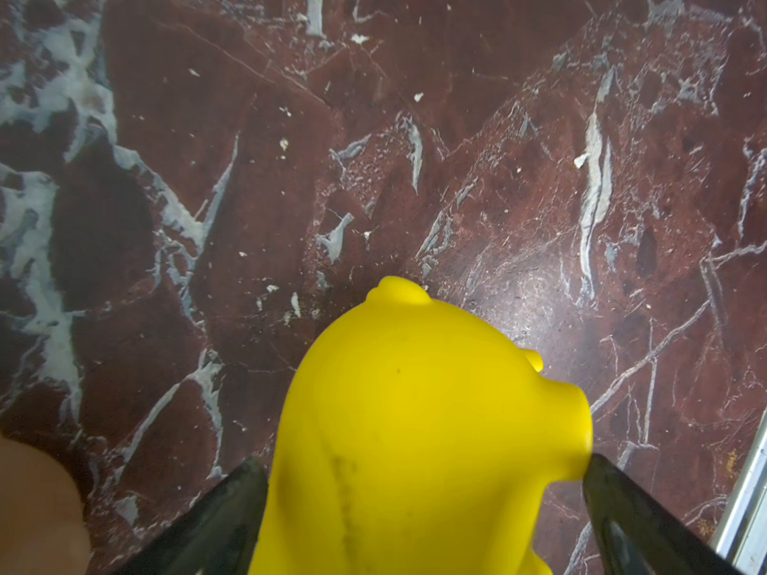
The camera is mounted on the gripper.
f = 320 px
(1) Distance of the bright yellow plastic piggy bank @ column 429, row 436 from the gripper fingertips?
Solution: 1.6 cm
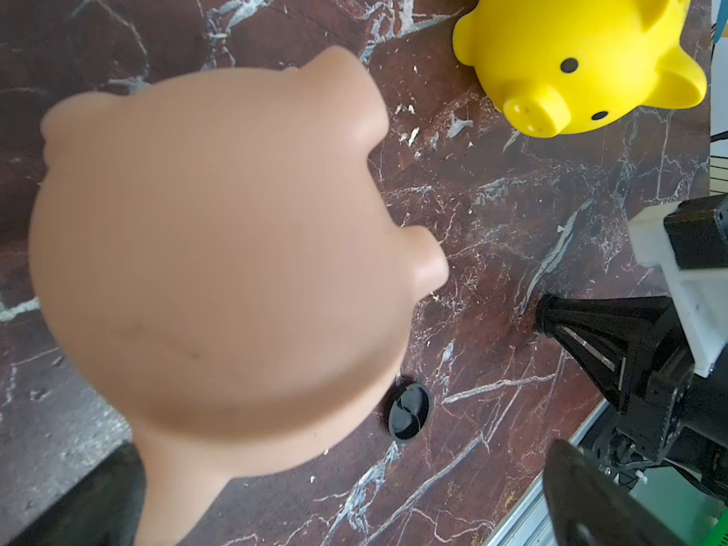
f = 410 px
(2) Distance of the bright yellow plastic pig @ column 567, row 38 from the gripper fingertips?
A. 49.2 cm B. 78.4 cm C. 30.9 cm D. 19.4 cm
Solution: D
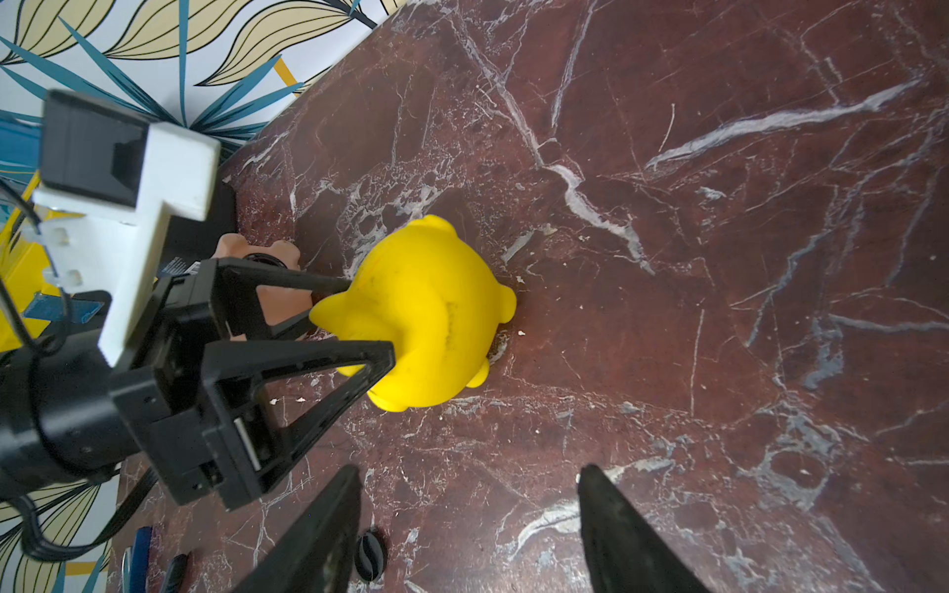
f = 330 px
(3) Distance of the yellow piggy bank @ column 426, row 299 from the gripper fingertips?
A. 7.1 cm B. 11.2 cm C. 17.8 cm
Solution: B
